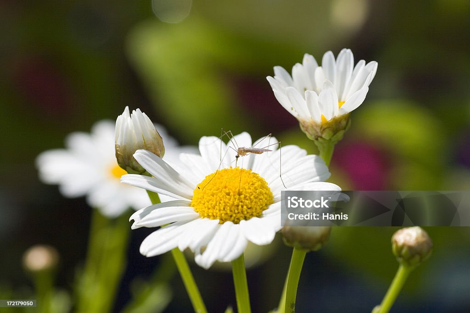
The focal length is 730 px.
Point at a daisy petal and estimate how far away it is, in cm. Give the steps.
Pixel: (156, 186)
Edge pixels: (121, 177), (192, 196)
Size in pixels = sqrt((192 - 121)**2 + (196 - 177)**2) = 73 px
True size ~ 1.3 cm
Distance = focal length * true size / size in pixels = 730 * 1.3 / 73 = 13.0 cm
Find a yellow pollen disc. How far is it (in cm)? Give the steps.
Pixel: (232, 195)
Edge pixels: (191, 201), (271, 193)
Size in pixels = sqrt((271 - 191)**2 + (201 - 193)**2) = 80 px
True size ~ 1.5 cm
Distance = focal length * true size / size in pixels = 730 * 1.5 / 80 = 13.7 cm
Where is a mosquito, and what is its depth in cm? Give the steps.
Pixel: (245, 150)
Edge pixels: (220, 148), (279, 155)
Size in pixels = sqrt((279 - 220)**2 + (155 - 148)**2) = 59 px
True size ~ 1.2 cm
Distance = focal length * true size / size in pixels = 730 * 1.2 / 59 = 14.8 cm
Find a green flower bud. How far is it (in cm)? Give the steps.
Pixel: (135, 139)
Edge pixels: (134, 172), (137, 109)
Size in pixels = sqrt((137 - 134)**2 + (172 - 109)**2) = 63 px
True size ~ 1.2 cm
Distance = focal length * true size / size in pixels = 730 * 1.2 / 63 = 13.9 cm
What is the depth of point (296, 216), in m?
0.124
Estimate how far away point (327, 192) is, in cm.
12.5
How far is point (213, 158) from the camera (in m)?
0.145
